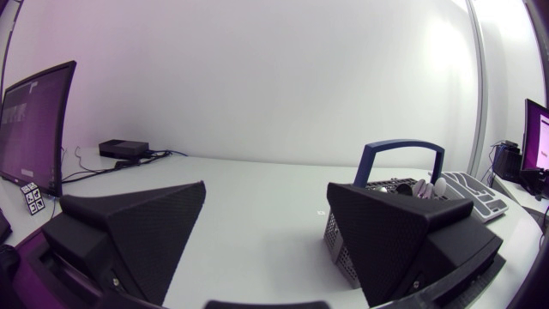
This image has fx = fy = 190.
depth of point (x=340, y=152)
80.9 centimetres.

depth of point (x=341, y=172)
73.2 centimetres.

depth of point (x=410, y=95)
75.2 centimetres.

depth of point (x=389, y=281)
4.7 centimetres.

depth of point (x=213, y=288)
20.9 centimetres.

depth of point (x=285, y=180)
62.9 centimetres.

